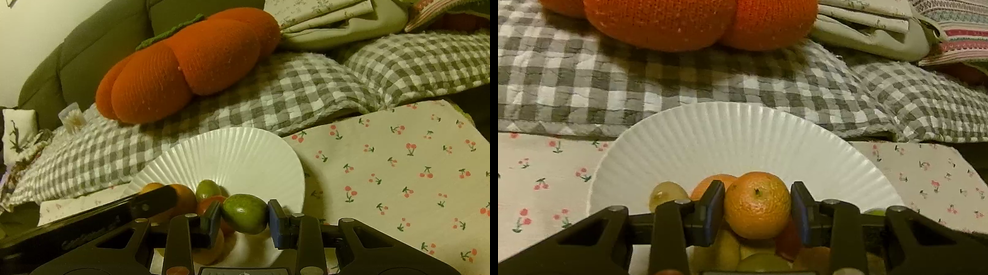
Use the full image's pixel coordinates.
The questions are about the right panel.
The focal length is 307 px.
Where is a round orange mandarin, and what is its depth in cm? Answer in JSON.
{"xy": [757, 205], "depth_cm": 13.9}
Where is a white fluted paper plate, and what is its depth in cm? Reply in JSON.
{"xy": [745, 135], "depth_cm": 24.5}
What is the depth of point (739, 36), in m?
0.267
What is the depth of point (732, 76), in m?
0.289
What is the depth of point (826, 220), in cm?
10.7
